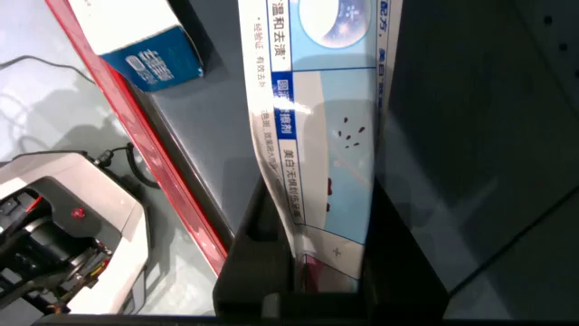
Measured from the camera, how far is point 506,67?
0.233m

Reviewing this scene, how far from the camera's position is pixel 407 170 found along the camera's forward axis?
21.2 centimetres

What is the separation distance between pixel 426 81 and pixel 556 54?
11.2cm

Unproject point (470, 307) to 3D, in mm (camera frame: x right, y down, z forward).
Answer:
(132, 104, 214)

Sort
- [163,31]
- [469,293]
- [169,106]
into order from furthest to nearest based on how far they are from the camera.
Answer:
[469,293] > [169,106] > [163,31]

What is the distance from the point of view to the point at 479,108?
0.749 ft

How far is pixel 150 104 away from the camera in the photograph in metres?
0.178

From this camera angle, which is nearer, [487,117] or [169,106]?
[169,106]

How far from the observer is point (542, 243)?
0.235 meters

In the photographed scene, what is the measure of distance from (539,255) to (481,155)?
0.306 ft

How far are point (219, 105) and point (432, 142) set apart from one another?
0.155 metres

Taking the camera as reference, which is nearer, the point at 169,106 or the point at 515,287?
the point at 169,106

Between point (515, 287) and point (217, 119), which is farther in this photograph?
point (515, 287)

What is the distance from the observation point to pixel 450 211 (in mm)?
218

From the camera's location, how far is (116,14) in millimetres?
132

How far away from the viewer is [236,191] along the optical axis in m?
0.184

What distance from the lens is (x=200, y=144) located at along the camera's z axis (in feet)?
0.596

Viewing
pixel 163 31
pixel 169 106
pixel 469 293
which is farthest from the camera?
pixel 469 293

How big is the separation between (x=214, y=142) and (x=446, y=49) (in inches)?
7.37

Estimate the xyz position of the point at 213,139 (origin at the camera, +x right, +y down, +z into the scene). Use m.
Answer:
(-0.047, -0.015, 0.184)

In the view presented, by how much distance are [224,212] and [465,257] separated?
0.177m

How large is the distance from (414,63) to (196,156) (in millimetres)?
170

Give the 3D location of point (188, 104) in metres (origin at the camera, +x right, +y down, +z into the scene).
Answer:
(-0.061, -0.037, 0.182)
